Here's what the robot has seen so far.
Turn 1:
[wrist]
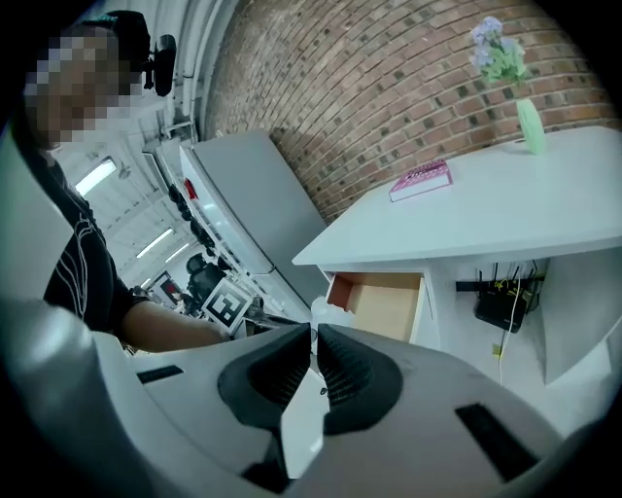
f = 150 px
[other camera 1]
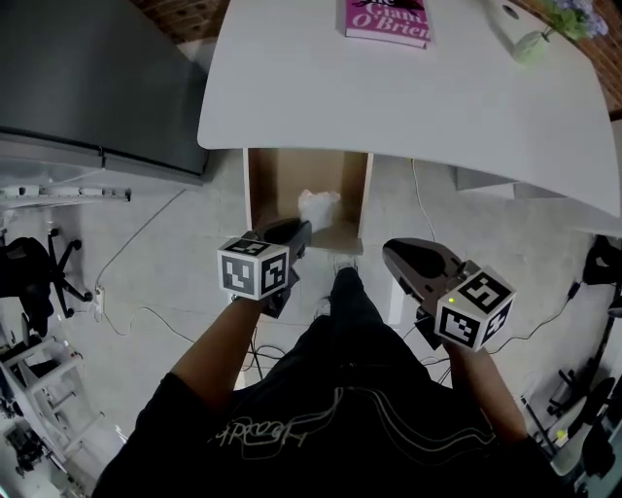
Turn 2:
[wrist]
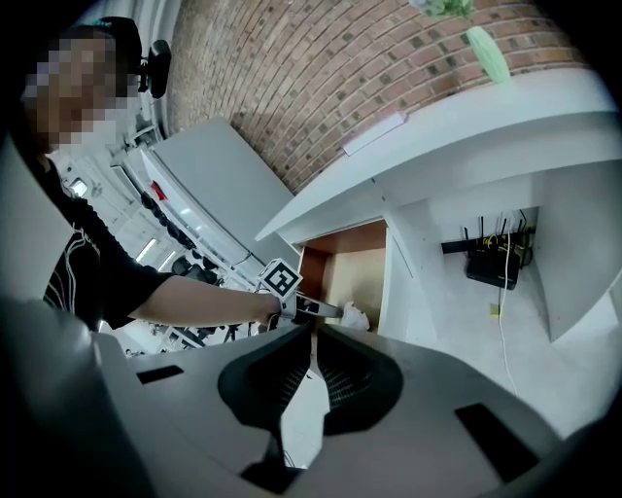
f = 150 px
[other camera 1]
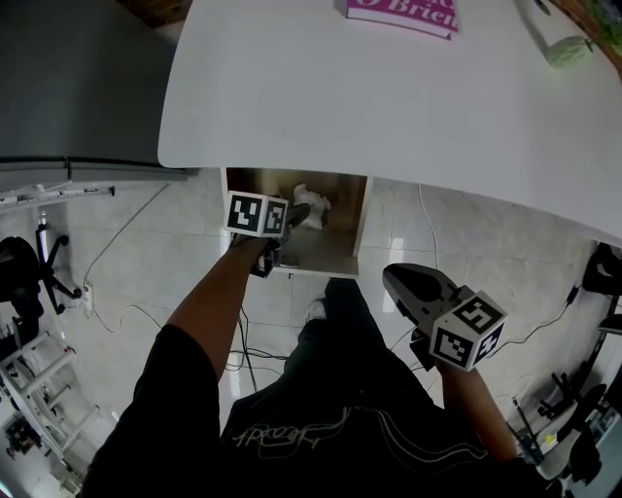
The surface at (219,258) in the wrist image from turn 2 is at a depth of one hundred thirteen centimetres.
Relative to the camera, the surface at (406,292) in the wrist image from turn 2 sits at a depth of twenty-seven centimetres.
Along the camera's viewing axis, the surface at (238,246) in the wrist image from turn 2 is seventy-six centimetres out.
